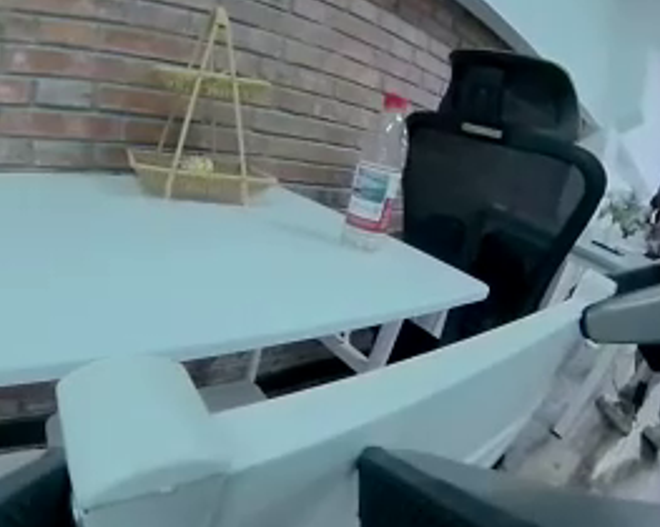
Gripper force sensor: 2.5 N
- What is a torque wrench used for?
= It's used to tighten bolts or nuts to a specific torque.
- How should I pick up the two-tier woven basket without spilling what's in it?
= Lift it gently by the top of its frame and keep it level so nothing tips out of the tiers.
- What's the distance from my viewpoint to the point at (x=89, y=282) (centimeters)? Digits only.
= 28.3
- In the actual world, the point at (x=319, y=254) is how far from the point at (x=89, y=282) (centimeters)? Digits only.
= 30.1
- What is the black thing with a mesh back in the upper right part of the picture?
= It's an office chair with a headrest.
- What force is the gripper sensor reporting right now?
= The gripper force sensor reads 2.5 N.
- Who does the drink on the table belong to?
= I can't tell who owns it from a photo.
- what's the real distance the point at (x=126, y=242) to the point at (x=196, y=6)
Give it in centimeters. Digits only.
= 58.4
